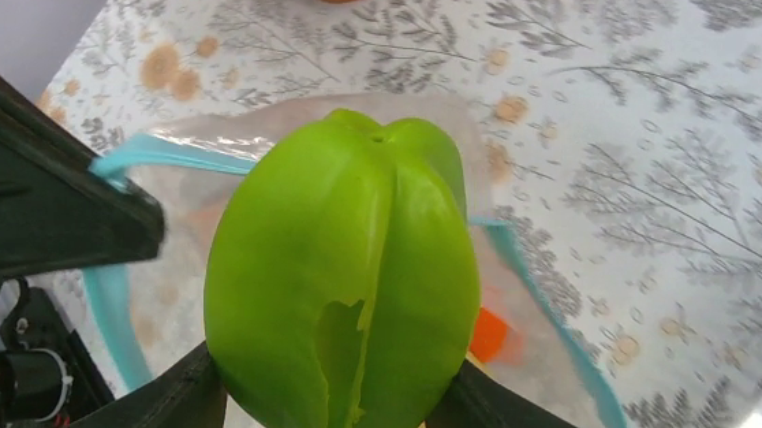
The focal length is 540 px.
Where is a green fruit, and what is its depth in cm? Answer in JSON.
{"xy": [342, 282], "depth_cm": 9.2}
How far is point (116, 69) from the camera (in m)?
0.52
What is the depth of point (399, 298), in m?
0.10
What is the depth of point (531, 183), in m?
0.34
